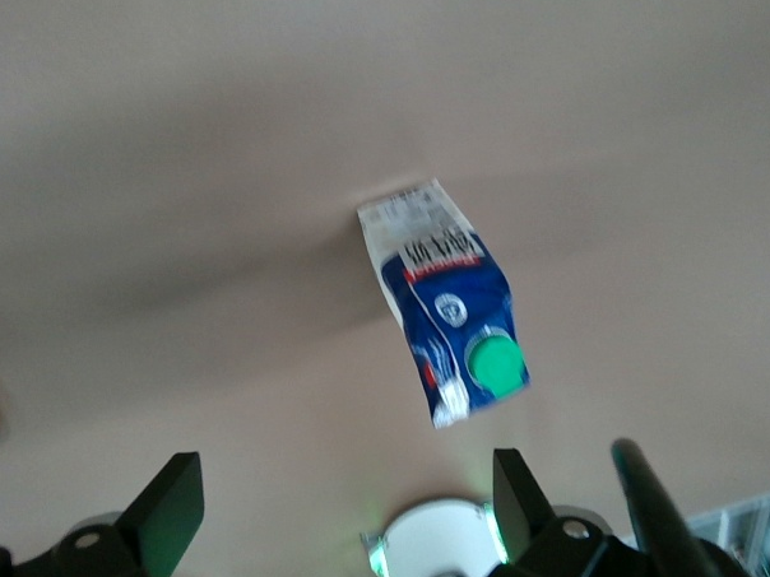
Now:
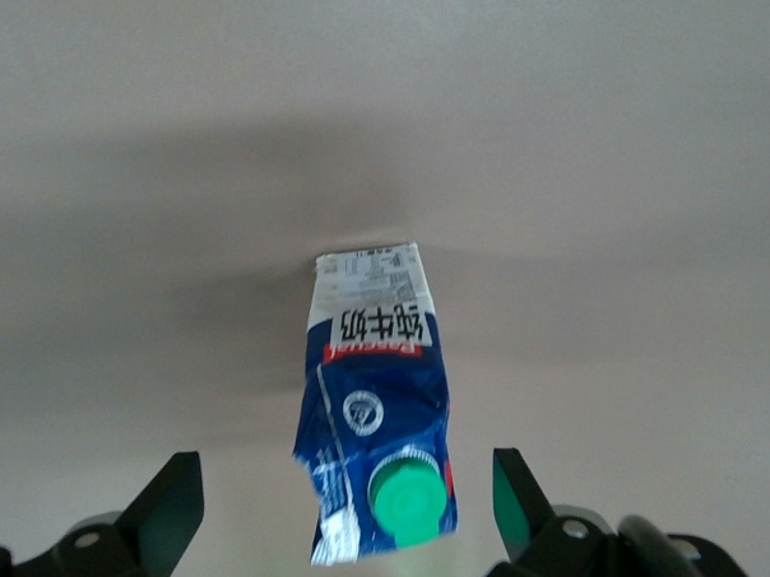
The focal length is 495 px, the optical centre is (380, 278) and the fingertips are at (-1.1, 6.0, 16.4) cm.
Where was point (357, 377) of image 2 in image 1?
[439, 287]
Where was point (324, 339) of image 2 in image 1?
[400, 268]
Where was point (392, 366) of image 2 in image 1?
[461, 274]
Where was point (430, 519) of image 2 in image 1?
[514, 374]
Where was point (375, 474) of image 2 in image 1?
[471, 350]
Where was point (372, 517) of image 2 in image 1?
[473, 381]
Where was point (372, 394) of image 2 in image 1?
[453, 295]
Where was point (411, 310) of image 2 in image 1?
[456, 231]
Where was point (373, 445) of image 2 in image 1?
[464, 329]
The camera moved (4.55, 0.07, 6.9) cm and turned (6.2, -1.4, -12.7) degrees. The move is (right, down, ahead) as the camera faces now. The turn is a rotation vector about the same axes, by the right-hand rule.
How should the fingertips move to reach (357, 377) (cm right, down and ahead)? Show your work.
In image 1: (439, 287)
Lens distortion: small
Corrected for the turn = (439, 287) rotated by (-6.2, 1.4, 12.7) degrees = (442, 355)
Parallax in x = 442 - 357 = 85 px
Pixels from centre = 442 - 380 = 62 px
Depth = (focal length * move right - pixels from centre * move ahead) / parallax = (495 * 4.55 - 62 * 6.9) / 85 = (2252.25 - 427.8) / 85 = 1824.45 / 85 = 21.5 cm
Right of the camera = (x - centre x) * depth / focal length = (357 - 380) * 21.5 / 495 = -1.0 cm
Down from the camera = (y - centre y) * depth / focal length = (377 - 278) * 21.5 / 495 = 4.3 cm
Offset = (right, down, depth) - fingertips = (-1.0, 4.3, 21.5) - (-1.1, 6.0, 16.4) = (0.1, -1.7, 5.1) cm
Between the fingers? no
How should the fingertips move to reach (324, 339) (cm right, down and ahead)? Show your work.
In image 1: (400, 268)
Lens distortion: small
Corrected for the turn = (400, 268) rotated by (-6.2, 1.4, 12.7) degrees = (408, 327)
Parallax in x = 408 - 324 = 84 px
Pixels from centre = 408 - 380 = 28 px
Depth = (focal length * move right - pixels from centre * move ahead) / parallax = (495 * 4.55 - 28 * 6.9) / 84 = (2252.25 - 193.2) / 84 = 2059.05 / 84 = 24.5 cm
Right of the camera = (x - centre x) * depth / focal length = (324 - 380) * 24.5 / 495 = -2.8 cm
Down from the camera = (y - centre y) * depth / focal length = (339 - 278) * 24.5 / 495 = 3.0 cm
Offset = (right, down, depth) - fingertips = (-2.8, 3.0, 24.5) - (-1.1, 6.0, 16.4) = (-1.7, -3.0, 8.1) cm
Between the fingers? no
